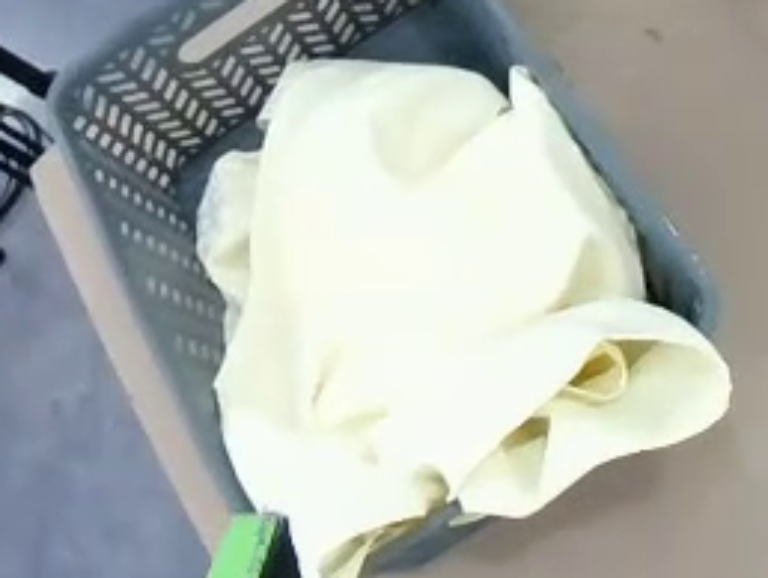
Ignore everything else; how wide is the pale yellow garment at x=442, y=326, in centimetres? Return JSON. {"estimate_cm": 20.9}
